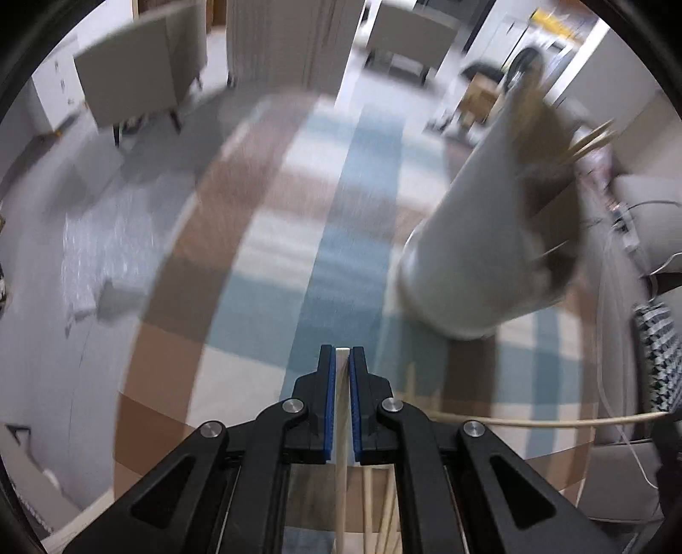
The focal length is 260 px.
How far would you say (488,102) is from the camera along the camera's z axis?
1111 millimetres

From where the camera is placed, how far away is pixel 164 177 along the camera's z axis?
1.938 feet

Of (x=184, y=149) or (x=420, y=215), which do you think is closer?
(x=420, y=215)

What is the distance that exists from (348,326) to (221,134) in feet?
2.740

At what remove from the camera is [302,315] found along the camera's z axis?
0.201 m

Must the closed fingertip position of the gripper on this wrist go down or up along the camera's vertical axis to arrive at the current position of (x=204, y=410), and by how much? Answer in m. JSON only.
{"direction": "down", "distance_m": 0.052}

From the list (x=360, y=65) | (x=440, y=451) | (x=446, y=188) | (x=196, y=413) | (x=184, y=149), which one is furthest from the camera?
(x=360, y=65)

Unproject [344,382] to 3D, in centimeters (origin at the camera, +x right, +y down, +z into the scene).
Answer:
(0.2, 4.5, 12.5)

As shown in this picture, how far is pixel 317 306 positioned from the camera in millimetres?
206

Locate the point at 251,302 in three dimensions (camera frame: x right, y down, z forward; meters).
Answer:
(-0.069, 0.009, 0.196)

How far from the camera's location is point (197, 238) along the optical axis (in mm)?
204

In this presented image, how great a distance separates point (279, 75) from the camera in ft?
1.922

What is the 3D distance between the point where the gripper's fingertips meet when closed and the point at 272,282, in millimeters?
101

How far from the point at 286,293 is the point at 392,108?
3.761 ft

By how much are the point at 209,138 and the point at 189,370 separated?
820 mm

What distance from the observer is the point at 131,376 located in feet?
0.498

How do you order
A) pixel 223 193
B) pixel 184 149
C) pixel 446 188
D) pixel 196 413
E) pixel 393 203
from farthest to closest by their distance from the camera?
pixel 184 149
pixel 446 188
pixel 393 203
pixel 223 193
pixel 196 413

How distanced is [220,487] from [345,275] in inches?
7.29

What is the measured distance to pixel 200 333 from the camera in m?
0.178

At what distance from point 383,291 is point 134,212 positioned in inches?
27.80

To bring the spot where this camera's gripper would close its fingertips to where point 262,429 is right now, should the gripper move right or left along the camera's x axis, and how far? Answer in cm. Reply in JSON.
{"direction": "left", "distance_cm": 2.2}

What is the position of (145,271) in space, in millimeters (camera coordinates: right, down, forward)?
(-446, -45, 482)

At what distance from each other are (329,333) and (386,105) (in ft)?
3.849

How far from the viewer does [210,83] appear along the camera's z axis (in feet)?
2.691

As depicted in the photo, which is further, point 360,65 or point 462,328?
point 360,65

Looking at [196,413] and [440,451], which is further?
[196,413]

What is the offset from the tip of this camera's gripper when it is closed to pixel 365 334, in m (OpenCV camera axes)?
(0.020, 0.000, 0.075)
